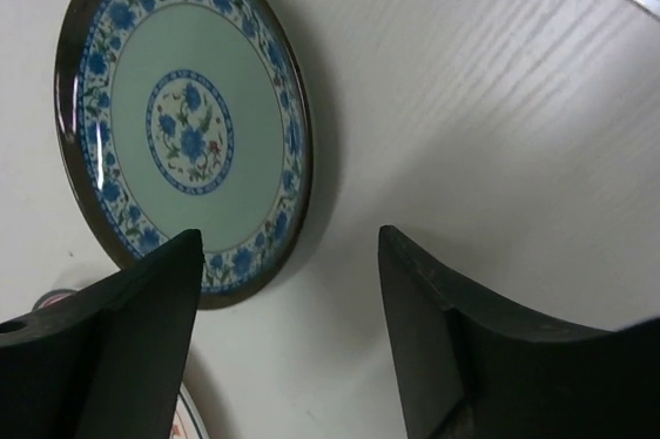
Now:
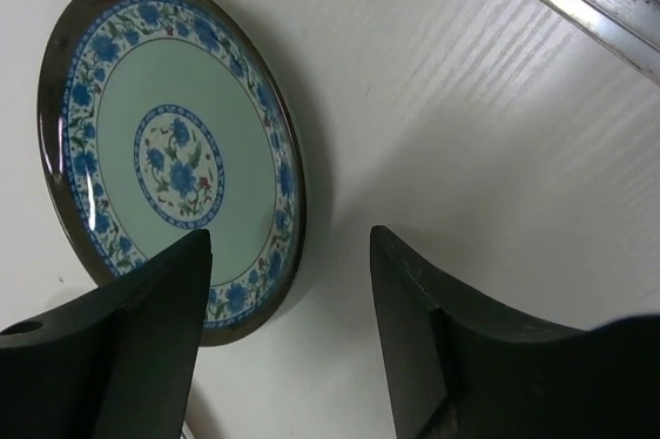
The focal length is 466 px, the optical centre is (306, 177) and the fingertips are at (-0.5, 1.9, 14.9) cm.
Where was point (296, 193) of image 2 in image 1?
[304, 151]
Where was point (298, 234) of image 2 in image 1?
[304, 192]
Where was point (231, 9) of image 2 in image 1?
out of view
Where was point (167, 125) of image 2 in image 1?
[179, 90]
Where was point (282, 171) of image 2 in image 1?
[290, 130]
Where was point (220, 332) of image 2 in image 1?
[221, 299]
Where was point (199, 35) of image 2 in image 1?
out of view
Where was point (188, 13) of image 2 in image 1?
out of view
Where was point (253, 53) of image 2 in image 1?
[265, 9]
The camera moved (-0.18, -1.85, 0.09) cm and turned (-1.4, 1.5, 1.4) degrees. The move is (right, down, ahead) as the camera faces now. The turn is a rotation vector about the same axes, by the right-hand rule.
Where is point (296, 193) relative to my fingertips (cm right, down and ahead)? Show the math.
Match in image 1: (304, 151)
Lens distortion: small
With the camera's turn undone = (304, 151) rotated by (1.4, -1.5, -1.4) degrees = (291, 140)
Shift in y = 140 - 193 = -53 px
Pixels from centre = 140 - 177 = -37 px
Depth = (focal length * move down - pixels from centre * move ahead) / shift = (466 * (-1.85) - (-37) * 0.09) / (-53) = (-862.1 - (-3.33)) / (-53) = -858.77 / (-53) = 16.2 cm
Right of the camera = (x - centre x) * depth / focal length = (296 - 306) * 16.2 / 466 = -0.3 cm
Down from the camera = (y - centre y) * depth / focal length = (193 - 177) * 16.2 / 466 = 0.6 cm
From the fingertips = (right, down, depth) - fingertips = (-0.3, 0.6, 16.2) - (-0.5, 1.9, 14.9) = (0.2, -1.3, 1.3) cm
Between the fingers? no
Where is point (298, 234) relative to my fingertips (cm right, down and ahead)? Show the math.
Match in image 1: (304, 192)
Lens distortion: small
With the camera's turn undone = (304, 192) rotated by (1.4, -1.5, -1.4) degrees = (292, 181)
Shift in y = 181 - 234 = -53 px
Pixels from centre = 181 - 177 = 4 px
Depth = (focal length * move down - pixels from centre * move ahead) / shift = (466 * (-1.85) - 4 * 0.09) / (-53) = (-862.1 - 0.36) / (-53) = -862.46 / (-53) = 16.3 cm
Right of the camera = (x - centre x) * depth / focal length = (298 - 306) * 16.3 / 466 = -0.3 cm
Down from the camera = (y - centre y) * depth / focal length = (234 - 177) * 16.3 / 466 = 2.0 cm
From the fingertips = (right, down, depth) - fingertips = (-0.3, 2.0, 16.3) - (-0.5, 1.9, 14.9) = (0.2, 0.1, 1.4) cm
Between the fingers? maybe
